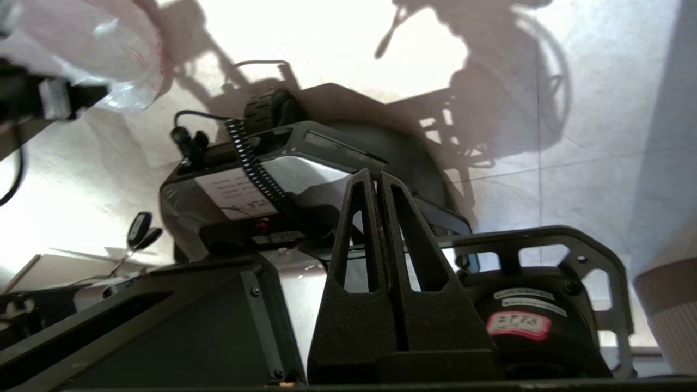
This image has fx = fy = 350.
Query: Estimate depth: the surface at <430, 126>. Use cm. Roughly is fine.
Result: Roughly 66 cm.
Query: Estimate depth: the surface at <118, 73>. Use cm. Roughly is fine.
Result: Roughly 53 cm.
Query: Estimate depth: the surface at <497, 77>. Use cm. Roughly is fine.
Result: Roughly 57 cm.
